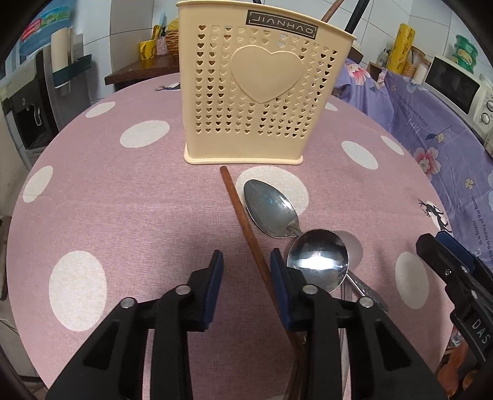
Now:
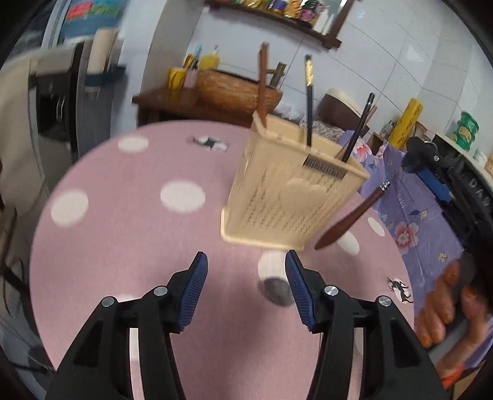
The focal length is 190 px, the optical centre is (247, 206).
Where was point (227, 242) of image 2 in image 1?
[192, 163]
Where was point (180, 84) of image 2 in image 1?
[152, 53]
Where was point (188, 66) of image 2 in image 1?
[156, 35]
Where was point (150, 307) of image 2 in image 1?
on the gripper
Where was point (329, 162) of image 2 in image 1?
[284, 15]
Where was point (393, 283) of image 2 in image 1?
[427, 206]
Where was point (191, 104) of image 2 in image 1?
[164, 64]
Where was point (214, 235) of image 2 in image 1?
[176, 160]
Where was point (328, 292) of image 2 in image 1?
on the gripper
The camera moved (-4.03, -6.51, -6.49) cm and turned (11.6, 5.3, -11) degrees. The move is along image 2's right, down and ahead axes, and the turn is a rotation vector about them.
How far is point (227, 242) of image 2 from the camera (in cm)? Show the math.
In image 1: (192, 163)
Lens distortion: small
Corrected for the turn = (192, 163) rotated by (-11.6, -5.3, 11) degrees = (180, 190)
Parallax in y = 190 - 242 = -52 px
Pixels from centre = 190 - 206 = -16 px
Depth = (focal length * move down - pixels from centre * move ahead) / parallax = (190 * (-6.51) - (-16) * (-6.49)) / (-52) = (-1236.9 - 103.84) / (-52) = -1340.74 / (-52) = 25.8 cm
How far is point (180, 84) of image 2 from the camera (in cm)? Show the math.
In image 1: (152, 53)
Lens distortion: too large to triangulate
Depth by eye ~ 78.1 cm
